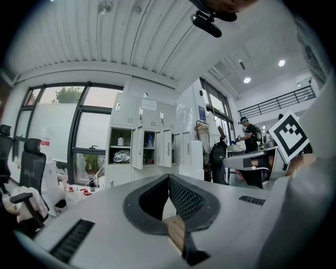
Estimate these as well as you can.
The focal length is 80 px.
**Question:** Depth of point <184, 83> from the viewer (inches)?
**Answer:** 68 in from the camera.

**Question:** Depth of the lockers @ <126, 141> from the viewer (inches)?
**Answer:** 41 in from the camera.

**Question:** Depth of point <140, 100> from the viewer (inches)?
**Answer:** 40 in from the camera.

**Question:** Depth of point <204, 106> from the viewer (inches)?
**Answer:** 98 in from the camera.

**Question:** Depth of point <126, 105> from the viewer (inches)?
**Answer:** 36 in from the camera.

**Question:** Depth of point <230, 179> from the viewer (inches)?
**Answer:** 66 in from the camera.

